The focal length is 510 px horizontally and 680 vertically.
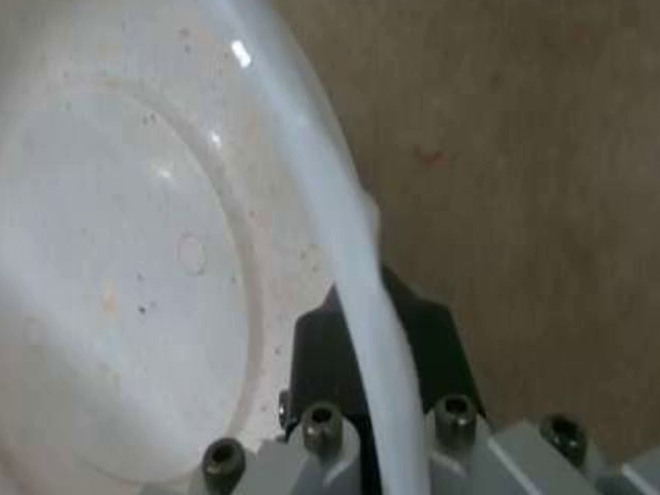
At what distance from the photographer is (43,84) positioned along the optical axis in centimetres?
18.3

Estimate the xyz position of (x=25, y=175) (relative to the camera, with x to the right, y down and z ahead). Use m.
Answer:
(-0.116, -0.020, 0.191)

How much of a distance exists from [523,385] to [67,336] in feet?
2.24

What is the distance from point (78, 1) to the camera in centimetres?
17.2

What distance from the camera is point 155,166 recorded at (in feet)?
0.60

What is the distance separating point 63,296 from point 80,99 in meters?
0.06

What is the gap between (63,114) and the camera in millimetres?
184

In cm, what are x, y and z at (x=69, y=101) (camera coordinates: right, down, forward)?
(-9.4, -4.0, 18.2)

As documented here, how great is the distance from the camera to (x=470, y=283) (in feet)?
2.51

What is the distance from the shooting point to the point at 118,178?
18.3cm

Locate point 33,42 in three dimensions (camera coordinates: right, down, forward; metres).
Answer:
(-0.106, -0.055, 0.180)

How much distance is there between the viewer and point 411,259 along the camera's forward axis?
806 mm

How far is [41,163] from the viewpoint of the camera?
7.43 inches

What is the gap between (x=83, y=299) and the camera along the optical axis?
19.6cm
